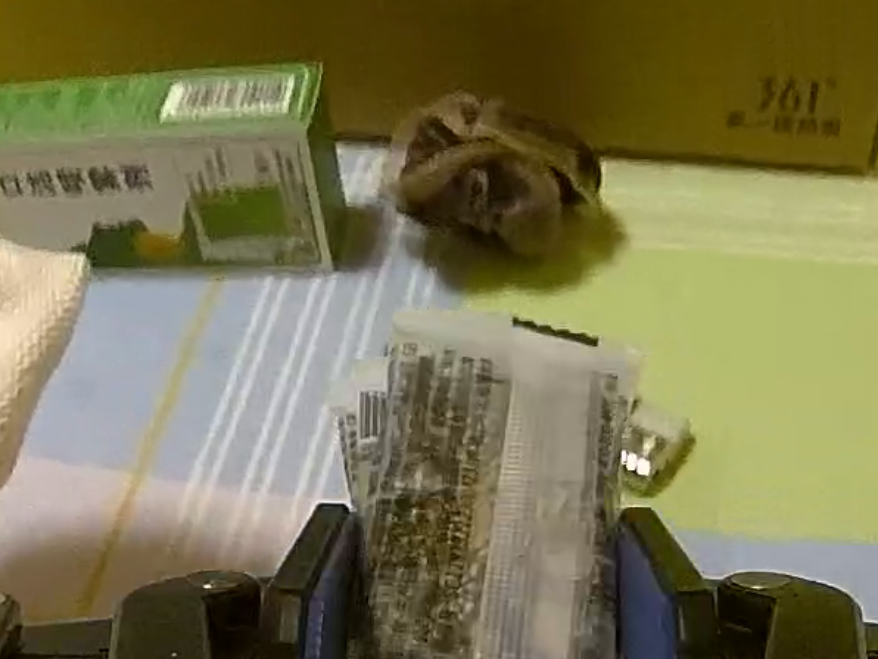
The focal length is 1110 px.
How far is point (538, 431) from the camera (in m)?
0.14
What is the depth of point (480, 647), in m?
0.13
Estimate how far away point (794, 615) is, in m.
0.09
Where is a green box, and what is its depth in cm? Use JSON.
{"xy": [220, 162], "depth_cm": 30.1}
